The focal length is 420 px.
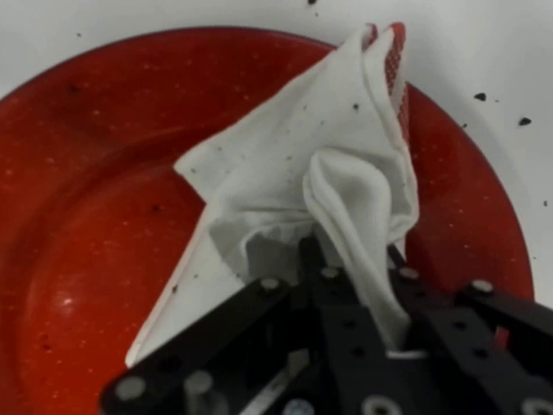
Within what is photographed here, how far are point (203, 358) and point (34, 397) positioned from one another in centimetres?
13.7

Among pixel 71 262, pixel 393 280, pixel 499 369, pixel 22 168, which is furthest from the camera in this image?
pixel 71 262

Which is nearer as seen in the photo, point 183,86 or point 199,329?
point 199,329

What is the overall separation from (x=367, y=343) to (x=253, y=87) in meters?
0.098

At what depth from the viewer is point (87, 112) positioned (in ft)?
0.480

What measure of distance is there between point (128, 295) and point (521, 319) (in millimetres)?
144

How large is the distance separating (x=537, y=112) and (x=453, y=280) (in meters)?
0.087

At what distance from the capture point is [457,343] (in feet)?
0.308

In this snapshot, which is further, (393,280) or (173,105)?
(173,105)

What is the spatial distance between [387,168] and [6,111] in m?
0.130

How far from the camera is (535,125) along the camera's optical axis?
0.645 feet

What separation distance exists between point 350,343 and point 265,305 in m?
0.027

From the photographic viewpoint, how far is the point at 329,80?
0.461 feet

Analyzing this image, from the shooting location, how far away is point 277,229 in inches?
5.91

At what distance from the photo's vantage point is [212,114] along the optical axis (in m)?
0.155

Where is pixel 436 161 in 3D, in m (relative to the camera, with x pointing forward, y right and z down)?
(0.167, 0.062, -0.018)

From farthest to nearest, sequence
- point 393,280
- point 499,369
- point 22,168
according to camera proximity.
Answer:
point 22,168
point 393,280
point 499,369

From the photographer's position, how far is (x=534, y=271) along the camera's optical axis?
213 millimetres

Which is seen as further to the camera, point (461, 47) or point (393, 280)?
point (461, 47)

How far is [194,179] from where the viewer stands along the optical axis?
0.521 feet

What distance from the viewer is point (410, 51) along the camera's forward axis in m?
0.183

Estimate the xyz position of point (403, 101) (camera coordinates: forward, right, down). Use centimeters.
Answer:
(15.2, 4.5, -3.8)

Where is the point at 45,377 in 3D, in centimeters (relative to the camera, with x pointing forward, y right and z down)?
(18.1, -10.1, 7.4)
